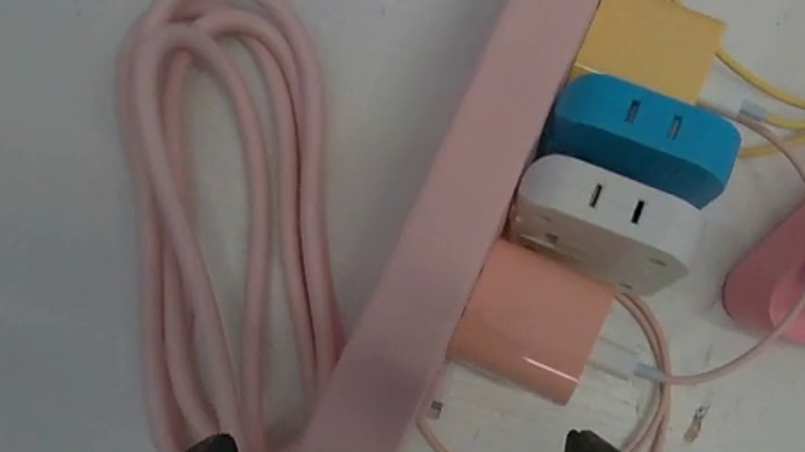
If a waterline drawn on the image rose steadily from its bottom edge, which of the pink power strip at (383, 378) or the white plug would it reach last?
The white plug.
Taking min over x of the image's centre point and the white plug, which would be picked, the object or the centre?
The centre.
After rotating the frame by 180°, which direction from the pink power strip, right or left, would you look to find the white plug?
Left.
